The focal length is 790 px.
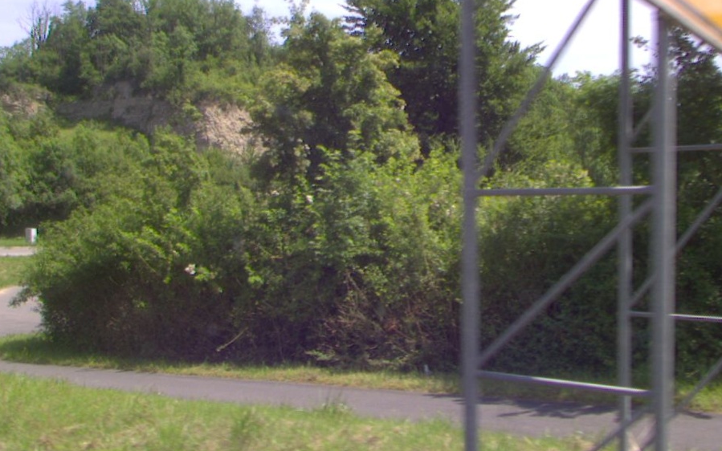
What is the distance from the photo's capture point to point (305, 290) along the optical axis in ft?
48.1

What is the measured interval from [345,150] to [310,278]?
3.65 m

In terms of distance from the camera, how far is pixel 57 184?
7932 cm

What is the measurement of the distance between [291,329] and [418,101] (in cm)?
1271

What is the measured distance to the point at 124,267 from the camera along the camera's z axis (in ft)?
58.5

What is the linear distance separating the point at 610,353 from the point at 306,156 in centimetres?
739

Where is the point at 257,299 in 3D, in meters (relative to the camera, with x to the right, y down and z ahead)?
(-2.02, 1.40, 15.33)

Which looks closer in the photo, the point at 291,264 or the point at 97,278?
the point at 291,264

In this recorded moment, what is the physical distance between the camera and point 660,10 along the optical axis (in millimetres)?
2484

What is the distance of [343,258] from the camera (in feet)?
46.0

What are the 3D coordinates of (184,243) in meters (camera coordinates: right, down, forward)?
(-3.79, 0.37, 16.85)

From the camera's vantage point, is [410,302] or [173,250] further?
[173,250]

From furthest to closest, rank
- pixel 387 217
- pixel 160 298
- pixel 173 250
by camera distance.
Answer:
1. pixel 160 298
2. pixel 173 250
3. pixel 387 217

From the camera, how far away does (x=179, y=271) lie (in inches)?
667

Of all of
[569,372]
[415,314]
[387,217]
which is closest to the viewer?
[569,372]

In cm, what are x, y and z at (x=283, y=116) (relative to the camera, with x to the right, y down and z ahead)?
(-158, -211, 1594)

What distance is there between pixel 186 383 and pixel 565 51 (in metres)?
11.5

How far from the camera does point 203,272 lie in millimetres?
15711

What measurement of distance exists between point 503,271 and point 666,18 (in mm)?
9513

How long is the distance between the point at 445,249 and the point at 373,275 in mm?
1613

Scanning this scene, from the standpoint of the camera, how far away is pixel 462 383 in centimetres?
1109

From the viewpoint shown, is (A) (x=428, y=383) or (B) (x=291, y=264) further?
(B) (x=291, y=264)

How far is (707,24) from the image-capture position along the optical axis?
9.50ft
